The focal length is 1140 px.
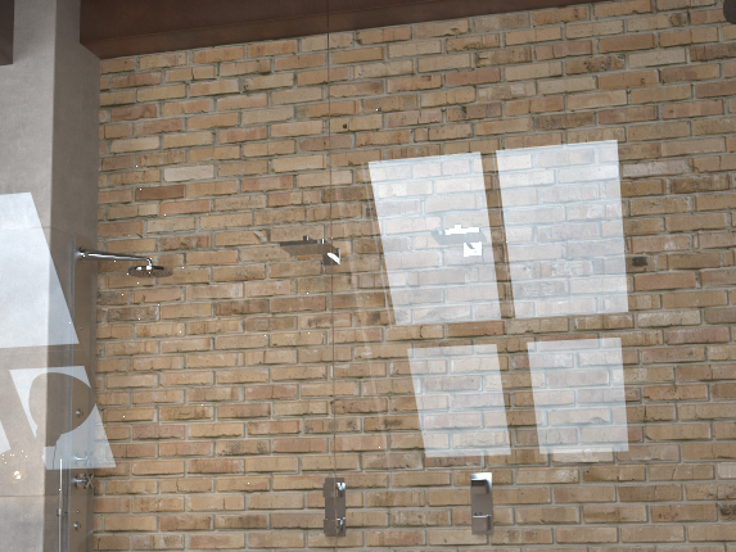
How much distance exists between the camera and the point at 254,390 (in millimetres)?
3863

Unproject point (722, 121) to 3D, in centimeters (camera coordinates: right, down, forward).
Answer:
(114, -50, 365)

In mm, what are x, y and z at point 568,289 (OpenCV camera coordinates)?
(648, 44, 3670)

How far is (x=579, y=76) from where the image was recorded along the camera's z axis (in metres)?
3.79

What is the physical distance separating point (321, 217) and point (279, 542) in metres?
1.10

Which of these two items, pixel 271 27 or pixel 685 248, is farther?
pixel 271 27

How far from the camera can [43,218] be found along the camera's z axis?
4.18 metres

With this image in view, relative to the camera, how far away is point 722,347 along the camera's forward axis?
139 inches

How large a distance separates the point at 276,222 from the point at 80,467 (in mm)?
1095

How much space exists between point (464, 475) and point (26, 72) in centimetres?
222

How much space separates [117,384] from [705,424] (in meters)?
1.99

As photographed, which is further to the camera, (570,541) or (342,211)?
(342,211)

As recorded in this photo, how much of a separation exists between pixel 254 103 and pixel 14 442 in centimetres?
147

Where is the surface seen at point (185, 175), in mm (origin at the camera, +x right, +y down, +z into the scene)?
(-647, -357, 4075)

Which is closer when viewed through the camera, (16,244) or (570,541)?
(570,541)

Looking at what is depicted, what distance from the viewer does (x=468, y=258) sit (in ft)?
12.4

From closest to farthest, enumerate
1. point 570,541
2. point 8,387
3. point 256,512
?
point 570,541 < point 256,512 < point 8,387

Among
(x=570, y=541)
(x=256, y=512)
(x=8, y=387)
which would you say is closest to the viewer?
(x=570, y=541)

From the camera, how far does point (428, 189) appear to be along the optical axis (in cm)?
384

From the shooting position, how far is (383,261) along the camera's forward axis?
384cm

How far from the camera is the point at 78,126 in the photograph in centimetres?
421

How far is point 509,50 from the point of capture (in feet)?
12.7

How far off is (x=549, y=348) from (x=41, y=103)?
2084 mm
